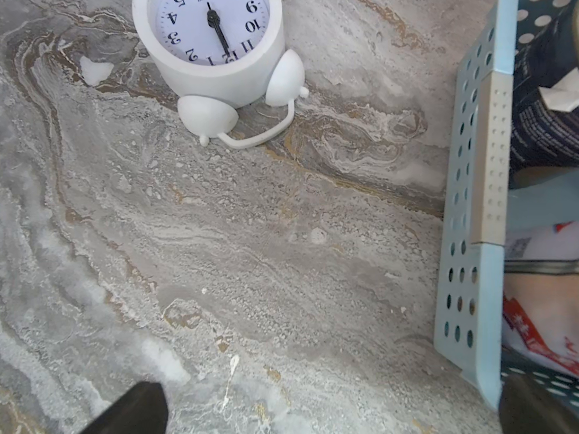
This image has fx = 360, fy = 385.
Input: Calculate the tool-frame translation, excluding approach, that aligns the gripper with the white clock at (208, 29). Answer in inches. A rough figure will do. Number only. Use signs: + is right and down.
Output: -3, -3
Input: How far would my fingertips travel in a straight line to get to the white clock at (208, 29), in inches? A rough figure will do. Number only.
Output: 8
